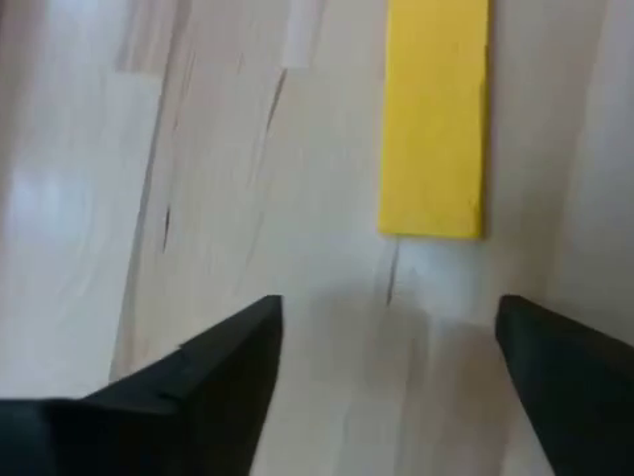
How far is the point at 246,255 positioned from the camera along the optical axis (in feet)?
0.440

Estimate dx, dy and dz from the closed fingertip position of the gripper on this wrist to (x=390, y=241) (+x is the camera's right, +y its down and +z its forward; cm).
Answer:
(0.0, -1.9, 0.8)

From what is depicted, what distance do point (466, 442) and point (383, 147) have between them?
8.0 cm

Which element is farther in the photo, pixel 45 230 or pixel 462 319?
pixel 45 230

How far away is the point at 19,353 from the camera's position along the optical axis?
173 millimetres

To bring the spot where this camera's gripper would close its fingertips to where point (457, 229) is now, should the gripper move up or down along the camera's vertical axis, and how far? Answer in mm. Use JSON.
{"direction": "up", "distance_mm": 22}

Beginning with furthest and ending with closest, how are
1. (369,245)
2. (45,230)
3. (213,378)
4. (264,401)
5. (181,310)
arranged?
(45,230), (181,310), (369,245), (264,401), (213,378)

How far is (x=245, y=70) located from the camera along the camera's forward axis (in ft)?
0.448

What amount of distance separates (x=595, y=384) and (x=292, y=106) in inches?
4.10

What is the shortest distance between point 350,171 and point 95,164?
0.097 meters

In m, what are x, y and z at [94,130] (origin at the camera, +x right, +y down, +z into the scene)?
(-0.079, -0.039, 0.161)

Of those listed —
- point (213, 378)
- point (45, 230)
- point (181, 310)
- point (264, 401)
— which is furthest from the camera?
point (45, 230)

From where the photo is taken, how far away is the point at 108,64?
0.522 ft

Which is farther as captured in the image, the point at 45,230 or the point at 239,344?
the point at 45,230

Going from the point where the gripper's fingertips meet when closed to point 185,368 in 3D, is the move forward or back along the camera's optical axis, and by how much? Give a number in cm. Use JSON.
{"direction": "back", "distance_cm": 4.0}

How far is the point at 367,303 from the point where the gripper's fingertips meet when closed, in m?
0.012

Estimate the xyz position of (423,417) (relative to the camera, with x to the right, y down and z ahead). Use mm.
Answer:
(28, 48, 111)

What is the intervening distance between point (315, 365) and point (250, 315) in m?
0.041

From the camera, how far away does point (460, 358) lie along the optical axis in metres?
0.108

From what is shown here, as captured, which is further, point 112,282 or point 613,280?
point 112,282

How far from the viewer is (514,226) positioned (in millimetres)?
104

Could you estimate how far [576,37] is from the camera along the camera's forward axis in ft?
0.325

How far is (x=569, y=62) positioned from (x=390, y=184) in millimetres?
53

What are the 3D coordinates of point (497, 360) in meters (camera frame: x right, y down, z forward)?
(0.046, 0.031, 0.104)

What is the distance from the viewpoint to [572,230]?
98 millimetres

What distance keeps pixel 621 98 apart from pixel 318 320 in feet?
0.315

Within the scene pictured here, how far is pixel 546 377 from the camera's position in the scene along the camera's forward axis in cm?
8.1
